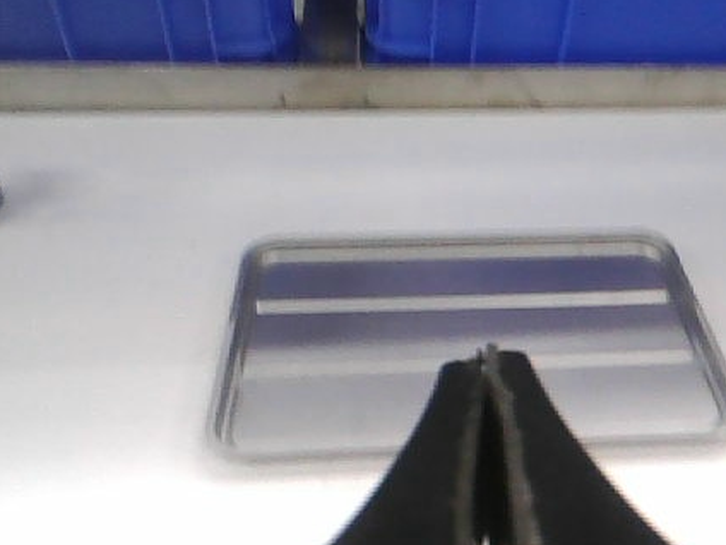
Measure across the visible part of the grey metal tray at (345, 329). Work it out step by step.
Real size: about 23.5 cm
Edges: (229, 350), (713, 342)
Size in the image = sqrt((713 - 229)^2 + (350 - 342)^2) = 484 px
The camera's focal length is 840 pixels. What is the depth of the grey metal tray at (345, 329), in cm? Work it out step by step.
Distance from the camera = focal length * real size / size in the image = 840 * 23.5 / 484 = 40.8 cm
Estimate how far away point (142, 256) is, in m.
0.459
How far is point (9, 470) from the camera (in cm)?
34.7
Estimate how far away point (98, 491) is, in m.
0.342
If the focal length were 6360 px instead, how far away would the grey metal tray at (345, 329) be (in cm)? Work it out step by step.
Distance from the camera = focal length * real size / size in the image = 6360 * 23.5 / 484 = 308.8 cm
